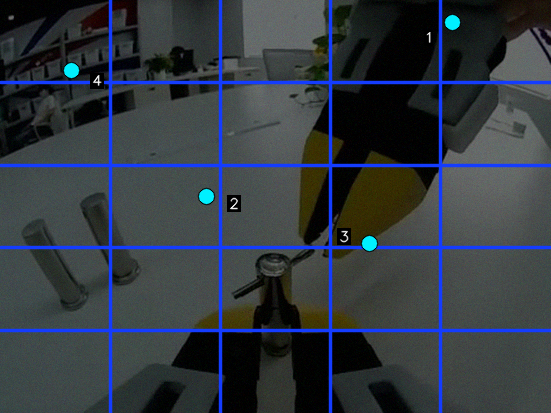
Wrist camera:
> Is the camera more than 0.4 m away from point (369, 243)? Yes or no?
No.
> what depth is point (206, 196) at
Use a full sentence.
In this image, the depth of point (206, 196) is roughly 0.27 m.
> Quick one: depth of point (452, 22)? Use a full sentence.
Relative to the camera, point (452, 22) sits at a depth of 0.07 m.
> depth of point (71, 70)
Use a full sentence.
Along the camera's viewing axis, point (71, 70) is 3.23 m out.
